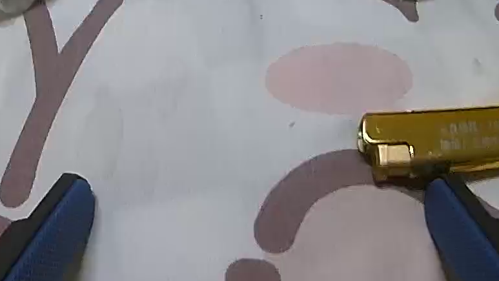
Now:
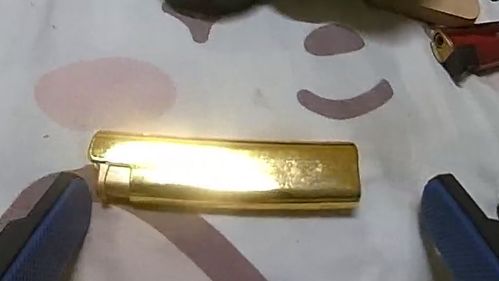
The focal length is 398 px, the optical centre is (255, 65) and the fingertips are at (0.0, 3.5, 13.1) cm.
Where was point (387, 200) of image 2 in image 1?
out of view
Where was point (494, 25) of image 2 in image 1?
out of view
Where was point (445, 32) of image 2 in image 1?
out of view
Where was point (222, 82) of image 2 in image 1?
[444, 56]
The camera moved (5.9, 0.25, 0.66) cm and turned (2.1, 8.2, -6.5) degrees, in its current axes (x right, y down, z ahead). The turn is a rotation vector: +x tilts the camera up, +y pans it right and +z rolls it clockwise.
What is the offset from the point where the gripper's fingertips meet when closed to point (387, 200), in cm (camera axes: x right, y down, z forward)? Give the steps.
In image 1: out of view, so can't triangulate
Depth ≈ 11.3 cm
Right of the camera ≈ 4.1 cm
Down from the camera ≈ 4.2 cm
Offset = (right, down, depth) - fingertips = (4.1, 4.2, 11.3) - (0.0, 3.5, 13.1) = (4.1, 0.7, -1.8) cm
Would closing now pinch that exact spot? maybe
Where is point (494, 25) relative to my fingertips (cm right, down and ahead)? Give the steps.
In image 1: out of view, so can't triangulate
Depth ≈ 16.0 cm
Right of the camera ≈ 11.1 cm
Down from the camera ≈ -1.9 cm
Offset = (right, down, depth) - fingertips = (11.1, -1.9, 16.0) - (0.0, 3.5, 13.1) = (11.1, -5.4, 2.9) cm
Would closing now pinch that exact spot? no
